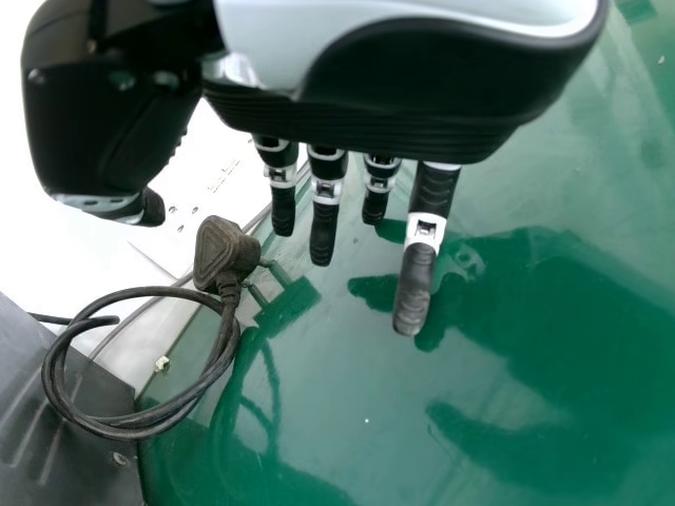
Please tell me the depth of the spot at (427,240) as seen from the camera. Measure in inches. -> Roughly 5 in
